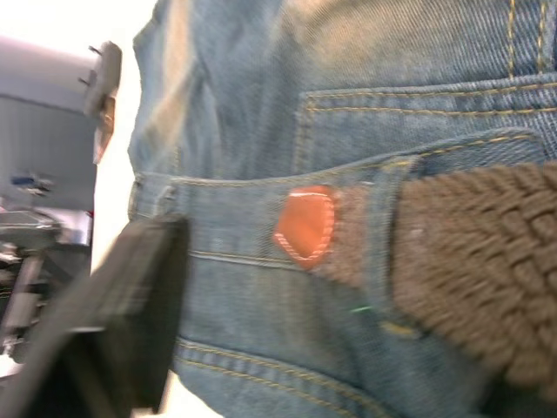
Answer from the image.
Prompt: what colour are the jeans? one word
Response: blue

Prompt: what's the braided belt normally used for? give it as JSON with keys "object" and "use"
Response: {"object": "braided belt", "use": "holding up trousers at the waist"}

Prompt: Check: the spot at 342,82 nearer than 100 mm to camera? Reply YES or NO.
Response: NO

Prompt: Give me the range from the camera to the spot at 297,87. I need it in mm. A rough figure will do.
Response: 163 mm

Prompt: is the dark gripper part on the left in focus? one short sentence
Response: No, it's noticeably blurry.

Prompt: Compute the norm of the vector from the spot at 297,87 to the belt @ 470,262. I need it in mm. A rough figure will do.
Response: 112 mm

Prompt: Find the depth of the belt @ 470,262. I need it in mm. A rough figure will do.
Response: 85 mm

